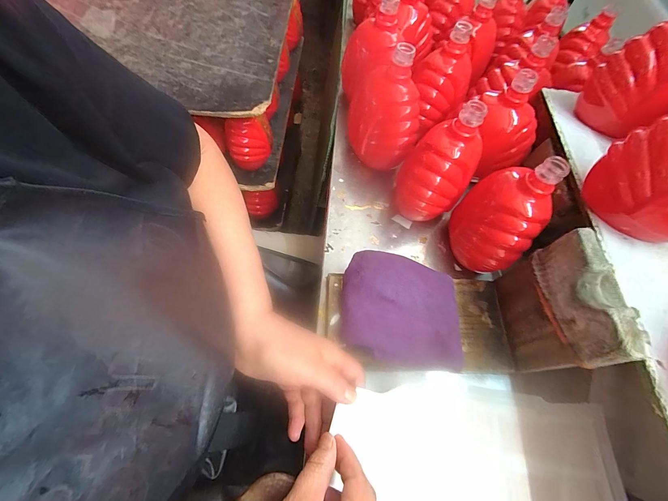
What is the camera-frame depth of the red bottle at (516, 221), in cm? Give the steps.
Edges: (557, 156), (464, 268)
Real span across the line of sight ~ 18.1 cm
Span in the image = sqrt((557 - 464)**2 + (268 - 156)**2) = 146 px
Focal length ~ 290 px
Depth = focal length * real span / span in the image = 290 * 18.1 / 146 = 36.0 cm
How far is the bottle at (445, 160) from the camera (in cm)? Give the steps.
Edges: (482, 101), (405, 218)
Real span across the line of sight ~ 19.0 cm
Span in the image = sqrt((482 - 405)**2 + (218 - 101)**2) = 140 px
Depth = focal length * real span / span in the image = 290 * 19.0 / 140 = 39.4 cm
